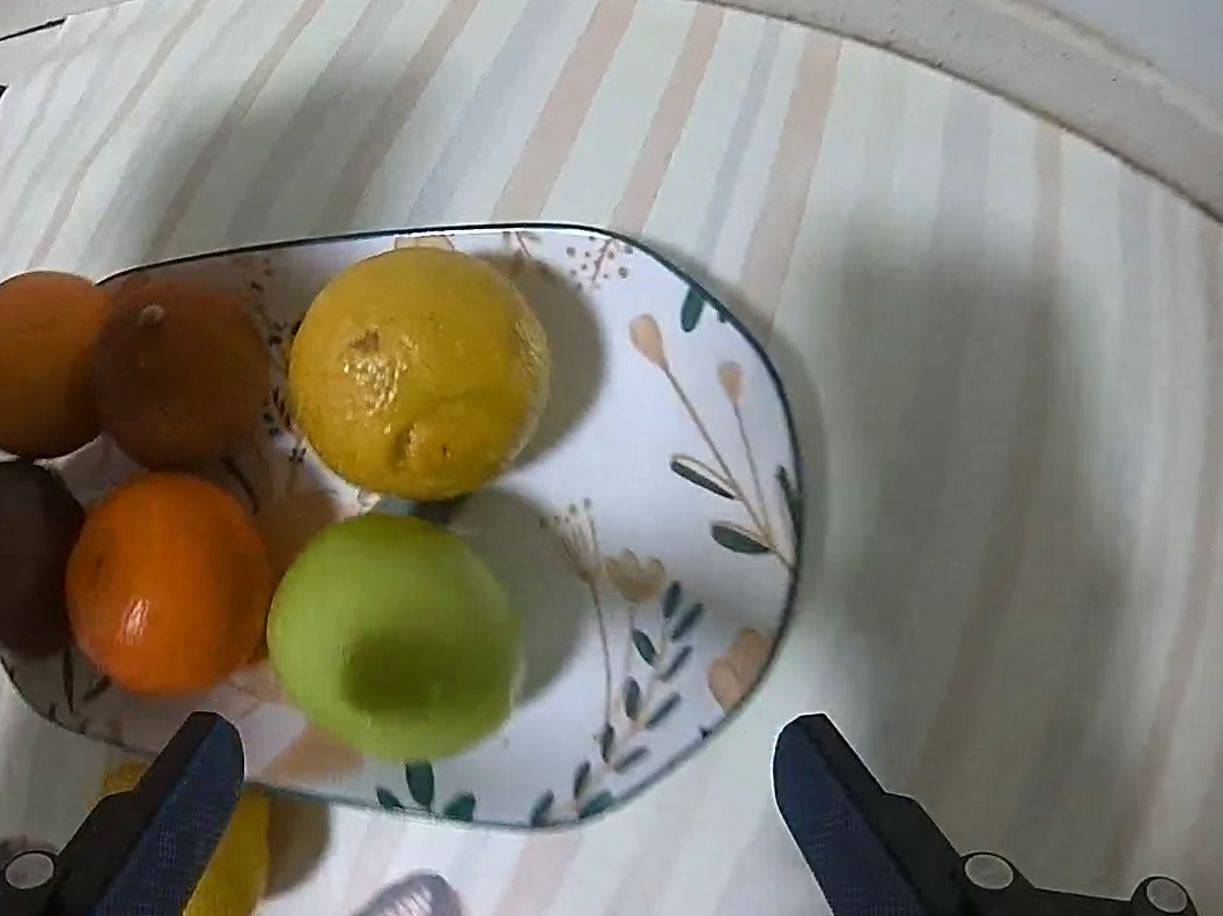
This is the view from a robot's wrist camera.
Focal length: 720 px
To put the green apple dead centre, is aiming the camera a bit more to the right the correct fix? No.
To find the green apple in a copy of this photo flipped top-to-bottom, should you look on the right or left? Left.
